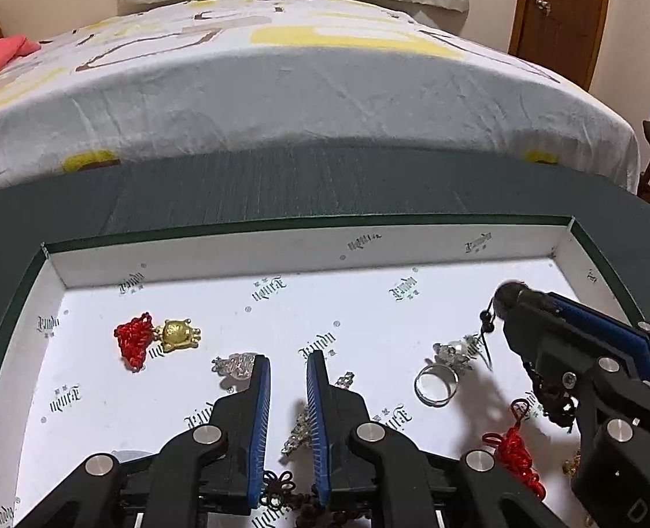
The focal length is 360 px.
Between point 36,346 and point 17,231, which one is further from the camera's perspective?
point 17,231

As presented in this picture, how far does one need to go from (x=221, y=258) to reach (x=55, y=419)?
11.9 cm

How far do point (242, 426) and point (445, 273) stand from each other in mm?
153

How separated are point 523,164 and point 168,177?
386 millimetres

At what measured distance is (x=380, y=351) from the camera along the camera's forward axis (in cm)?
16.1

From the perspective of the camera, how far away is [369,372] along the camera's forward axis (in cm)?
15.3

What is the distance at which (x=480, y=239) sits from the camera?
7.77 inches

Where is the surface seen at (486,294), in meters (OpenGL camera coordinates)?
(0.094, -0.017, -0.191)

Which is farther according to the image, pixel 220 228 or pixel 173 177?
pixel 173 177

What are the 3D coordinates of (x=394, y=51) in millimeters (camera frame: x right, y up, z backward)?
(80, 229, -331)

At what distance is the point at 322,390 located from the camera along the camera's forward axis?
9.6 centimetres

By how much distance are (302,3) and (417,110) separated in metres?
0.930

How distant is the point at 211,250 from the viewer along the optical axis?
0.568 ft

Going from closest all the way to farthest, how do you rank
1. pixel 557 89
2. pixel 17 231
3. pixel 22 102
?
pixel 17 231 → pixel 22 102 → pixel 557 89

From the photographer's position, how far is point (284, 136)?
353 mm

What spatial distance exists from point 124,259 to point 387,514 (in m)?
0.171

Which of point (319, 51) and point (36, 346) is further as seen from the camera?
point (319, 51)

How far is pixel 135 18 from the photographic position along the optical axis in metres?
0.957

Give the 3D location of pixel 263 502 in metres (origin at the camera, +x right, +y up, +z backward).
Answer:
(-0.021, -0.088, -0.108)

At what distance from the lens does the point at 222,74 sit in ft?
1.038

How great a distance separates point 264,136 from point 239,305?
0.235 m

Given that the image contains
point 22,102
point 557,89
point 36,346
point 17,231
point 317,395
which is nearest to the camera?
point 317,395

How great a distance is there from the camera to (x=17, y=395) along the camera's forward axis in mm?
110
